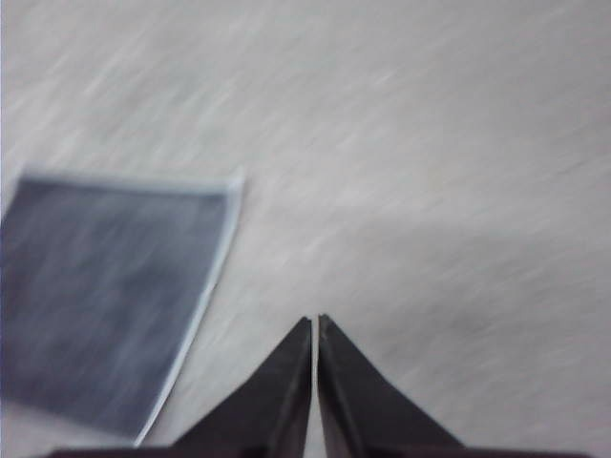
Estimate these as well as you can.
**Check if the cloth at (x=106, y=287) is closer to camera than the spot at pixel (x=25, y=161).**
yes

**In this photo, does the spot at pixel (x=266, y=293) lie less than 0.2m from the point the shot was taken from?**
no

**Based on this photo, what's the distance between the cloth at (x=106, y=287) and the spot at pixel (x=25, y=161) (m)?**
0.211m

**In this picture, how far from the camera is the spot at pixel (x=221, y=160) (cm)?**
42.8cm

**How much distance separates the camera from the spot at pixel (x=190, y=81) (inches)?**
19.5in

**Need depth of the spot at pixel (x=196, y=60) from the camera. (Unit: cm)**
51.4cm

